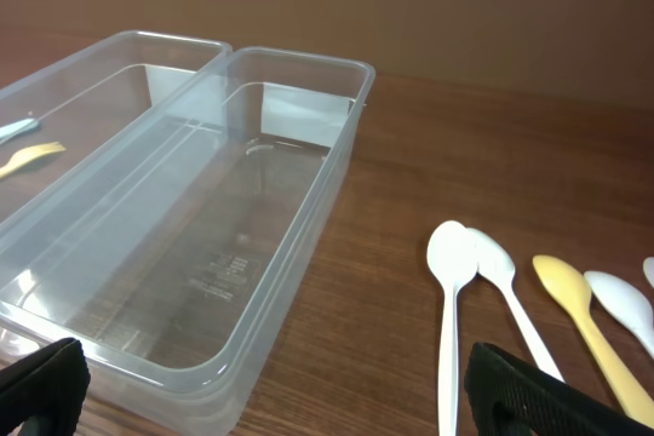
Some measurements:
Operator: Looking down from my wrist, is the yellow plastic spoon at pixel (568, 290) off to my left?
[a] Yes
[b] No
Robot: b
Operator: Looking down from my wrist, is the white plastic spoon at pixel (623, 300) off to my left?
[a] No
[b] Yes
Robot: a
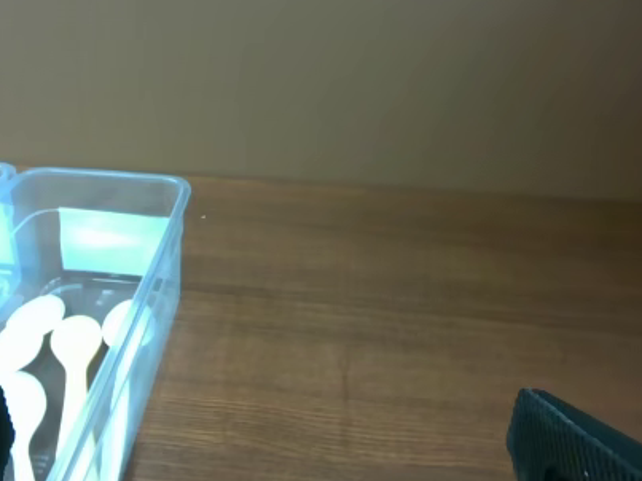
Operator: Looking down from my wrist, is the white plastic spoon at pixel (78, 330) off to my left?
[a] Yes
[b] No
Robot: a
